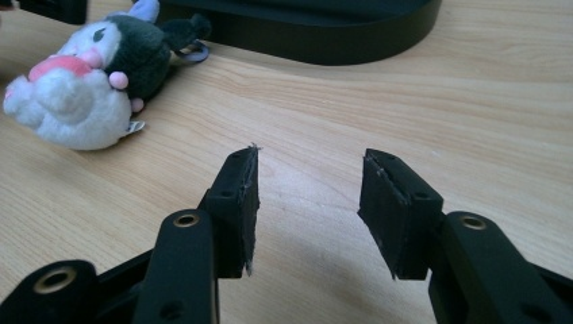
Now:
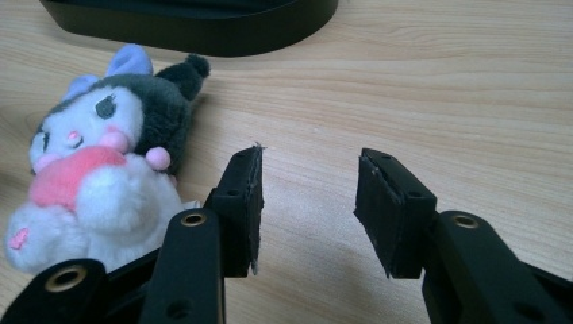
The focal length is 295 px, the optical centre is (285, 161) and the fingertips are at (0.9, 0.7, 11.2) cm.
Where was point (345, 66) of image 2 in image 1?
[455, 85]
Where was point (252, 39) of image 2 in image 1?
[355, 49]
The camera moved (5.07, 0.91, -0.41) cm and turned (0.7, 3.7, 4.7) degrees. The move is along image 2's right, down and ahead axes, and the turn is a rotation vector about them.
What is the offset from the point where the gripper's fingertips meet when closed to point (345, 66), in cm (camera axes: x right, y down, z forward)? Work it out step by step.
Match in image 1: (455, 85)
Lens distortion: small
Corrected for the turn = (455, 85) rotated by (-0.7, -3.7, -4.7) degrees = (424, 79)
Shift in x = 424 - 345 = 79 px
Pixels from centre = 424 - 285 = 139 px
Depth = (focal length * move right - pixels from centre * move ahead) / shift = (295 * 5.07 - 139 * (-0.41)) / 79 = (1495.65 - (-56.99)) / 79 = 1552.64 / 79 = 19.7 cm
Right of the camera = (x - centre x) * depth / focal length = (345 - 285) * 19.7 / 295 = 4.0 cm
Down from the camera = (y - centre y) * depth / focal length = (66 - 161) * 19.7 / 295 = -6.3 cm
From the fingertips = (right, down, depth) - fingertips = (4.0, -6.3, 19.7) - (0.9, 0.7, 11.2) = (3.1, -7.0, 8.5) cm
Would the fingertips close on that exact spot? no
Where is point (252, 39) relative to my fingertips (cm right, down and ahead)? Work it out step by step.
Match in image 1: (355, 49)
Lens distortion: small
Corrected for the turn = (355, 49) rotated by (-0.7, -3.7, -4.7) degrees = (326, 50)
Shift in x = 326 - 252 = 74 px
Pixels from centre = 326 - 285 = 41 px
Depth = (focal length * move right - pixels from centre * move ahead) / shift = (295 * 5.07 - 41 * (-0.41)) / 74 = (1495.65 - (-16.81)) / 74 = 1512.46 / 74 = 20.4 cm
Right of the camera = (x - centre x) * depth / focal length = (252 - 285) * 20.4 / 295 = -2.3 cm
Down from the camera = (y - centre y) * depth / focal length = (39 - 161) * 20.4 / 295 = -8.4 cm
From the fingertips = (right, down, depth) - fingertips = (-2.3, -8.4, 20.4) - (0.9, 0.7, 11.2) = (-3.2, -9.1, 9.2) cm
Would the fingertips close on that exact spot? no
